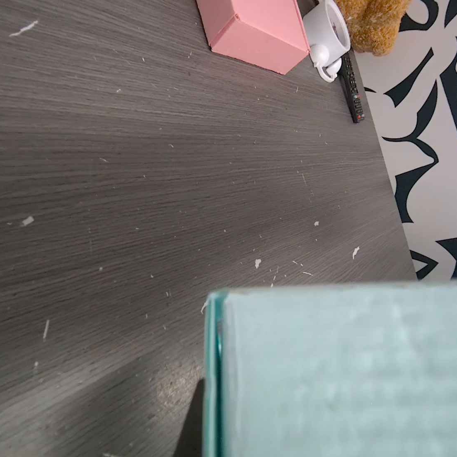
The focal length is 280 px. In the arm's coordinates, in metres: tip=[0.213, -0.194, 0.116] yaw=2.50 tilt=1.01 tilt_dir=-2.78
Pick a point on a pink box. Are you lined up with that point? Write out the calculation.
Pink box: at (253, 30)
Spot straight below the gripper: (108, 372)
Offset right in the picture ≈ 0.093 m
Offset up in the picture ≈ 0.298 m
Picture right, in the arm's axes = (cos(yaw), sin(yaw)) = (cos(2.50), sin(2.50)) = (-0.801, 0.598)
Picture up, in the arm's axes = (-sin(yaw), cos(yaw)) = (-0.598, -0.801)
Move = offset right * picture right + offset up * picture up = 0.093 * (-0.801, 0.598) + 0.298 * (-0.598, -0.801) = (-0.253, -0.183) m
Goal = tip + move = (0.213, -0.194) + (-0.253, -0.183) = (-0.040, -0.377) m
Distance to move = sqrt((-0.253)^2 + (-0.183)^2) = 0.312 m
Lined up (within 0.02 m)? 0.312 >= 0.02, so no
